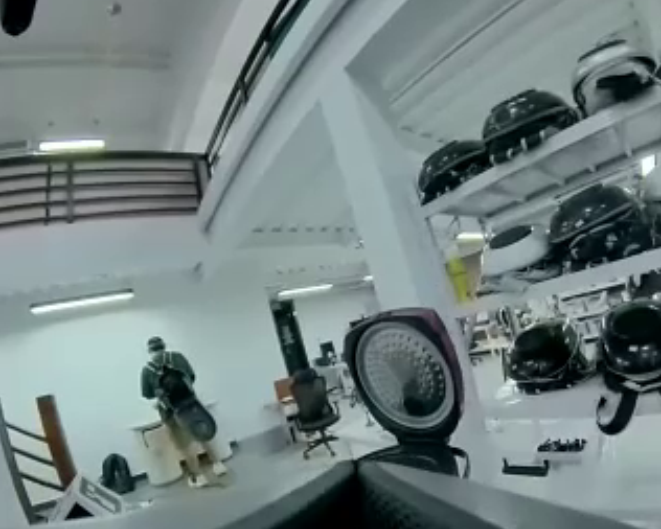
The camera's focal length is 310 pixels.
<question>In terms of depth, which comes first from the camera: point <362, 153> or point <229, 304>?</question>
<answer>point <362, 153></answer>
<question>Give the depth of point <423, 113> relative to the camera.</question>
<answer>2.38m</answer>
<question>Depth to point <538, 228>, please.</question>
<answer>1.05m</answer>
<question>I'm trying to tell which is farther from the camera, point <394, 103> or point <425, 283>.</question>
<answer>point <394, 103></answer>
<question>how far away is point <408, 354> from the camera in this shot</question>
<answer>0.58m</answer>
